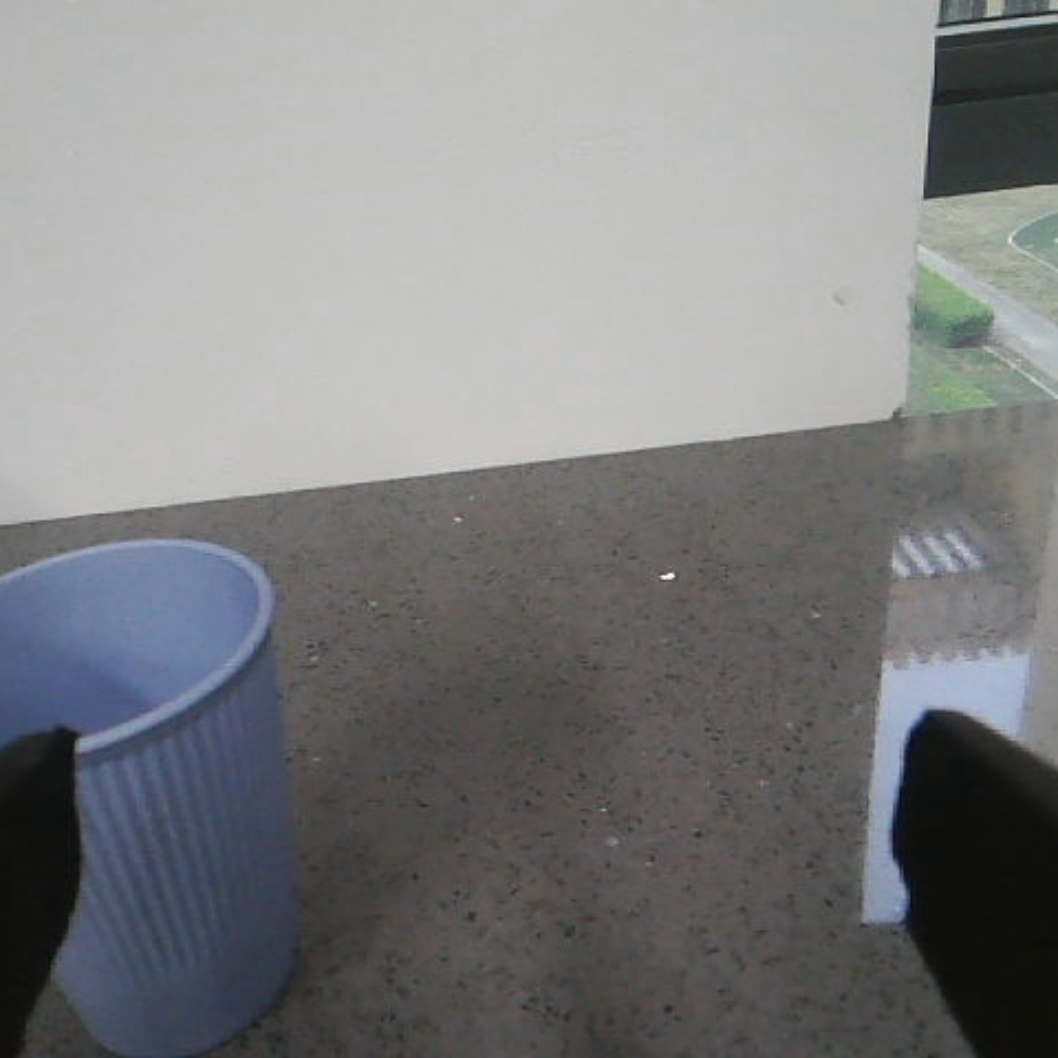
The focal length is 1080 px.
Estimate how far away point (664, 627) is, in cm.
40.8
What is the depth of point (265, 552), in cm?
48.4
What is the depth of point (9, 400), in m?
0.51
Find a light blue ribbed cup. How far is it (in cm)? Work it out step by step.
Position in the image: (131, 644)
Edge pixels: (20, 568), (290, 971)
Apparent size = √((290 - 20)² + (971 - 568)²) = 485 px
Physical size ≈ 12.2 cm
Distance from the camera = focal length · physical size / apparent size = 1080 · 12.2 / 485 = 27.2 cm
